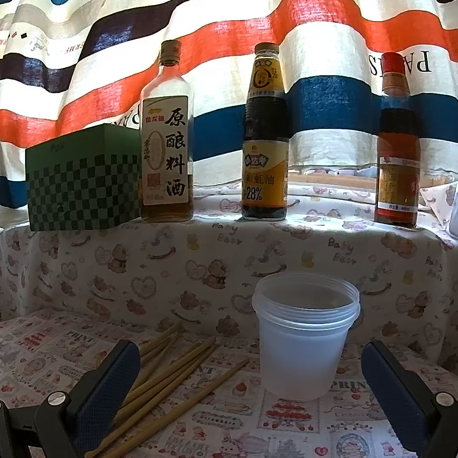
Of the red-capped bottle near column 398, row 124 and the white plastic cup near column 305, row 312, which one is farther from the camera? the red-capped bottle
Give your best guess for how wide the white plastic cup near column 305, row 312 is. approx. 7 cm
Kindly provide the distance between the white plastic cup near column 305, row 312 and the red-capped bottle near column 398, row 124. approx. 28 cm
